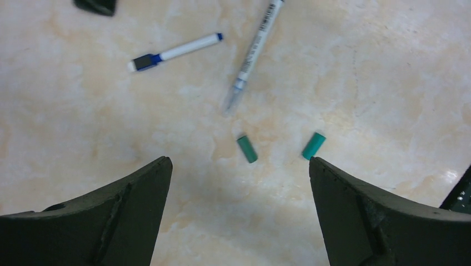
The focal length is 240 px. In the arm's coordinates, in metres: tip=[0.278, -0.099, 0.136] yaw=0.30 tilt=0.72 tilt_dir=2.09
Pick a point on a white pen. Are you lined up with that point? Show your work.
White pen: pixel (234, 96)
Spot straight below the gripper: (261, 131)
Error right in the picture ≈ -0.029 m
Error up in the picture ≈ 0.039 m
Picture right, in the arm's axes = (cos(yaw), sin(yaw)) = (cos(0.30), sin(0.30)) = (0.955, 0.296)
Picture up, in the arm's axes = (-sin(yaw), cos(yaw)) = (-0.296, 0.955)
Move = error right × picture right + error up × picture up = -0.029 × (0.955, 0.296) + 0.039 × (-0.296, 0.955) = (-0.039, 0.029) m
Target = tip + move = (0.278, -0.099) + (-0.039, 0.029) = (0.239, -0.070) m
Length of the move = √((-0.039)² + 0.029²) = 0.049 m
Lined up (within 0.02 m)? 0.049 ≥ 0.02, so no
